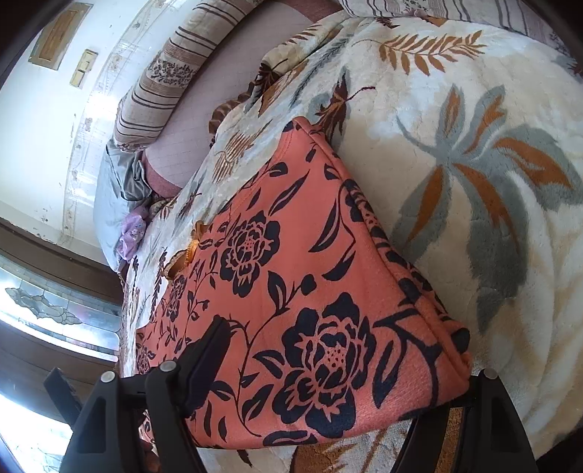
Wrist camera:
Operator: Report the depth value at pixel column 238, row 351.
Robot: 133 millimetres
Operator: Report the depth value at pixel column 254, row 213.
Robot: 202 millimetres
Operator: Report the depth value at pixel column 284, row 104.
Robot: 331 millimetres
